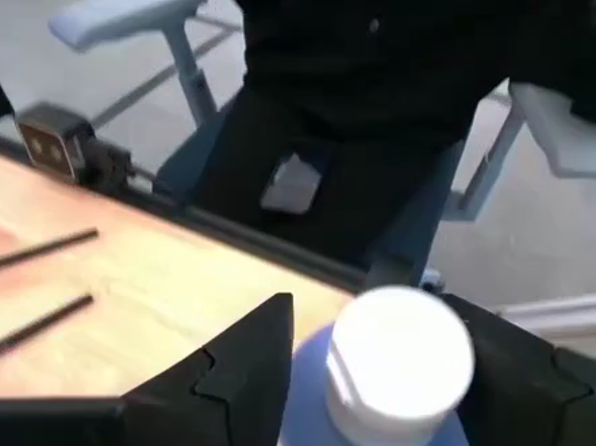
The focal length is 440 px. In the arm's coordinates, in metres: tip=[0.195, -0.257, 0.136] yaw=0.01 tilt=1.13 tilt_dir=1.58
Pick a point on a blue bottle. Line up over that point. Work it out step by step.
Blue bottle: pixel (393, 385)
Where the gripper would land: below the image
Error right in the image ≈ 0.001 m
Error up in the image ≈ -0.028 m (as if seen from straight overhead; perspective puts the point's pixel above the landing spot)
Image right, in the arm's axes = (cos(yaw), sin(yaw)) = (cos(0.01), sin(0.01)) = (1.000, 0.010)
Image up, in the arm's axes = (-sin(yaw), cos(yaw)) = (-0.010, 1.000)
Move = error right × image right + error up × image up = 0.001 × (1.000, 0.010) + (-0.028) × (-0.010, 1.000) = (0.001, -0.028) m
New position = tip + move = (0.195, -0.257) + (0.001, -0.028) = (0.196, -0.285) m
Length of the move = √(0.001² + (-0.028)²) = 0.028 m
Lined up before moving (within 0.02 m)? 0.028 ≥ 0.02, so no
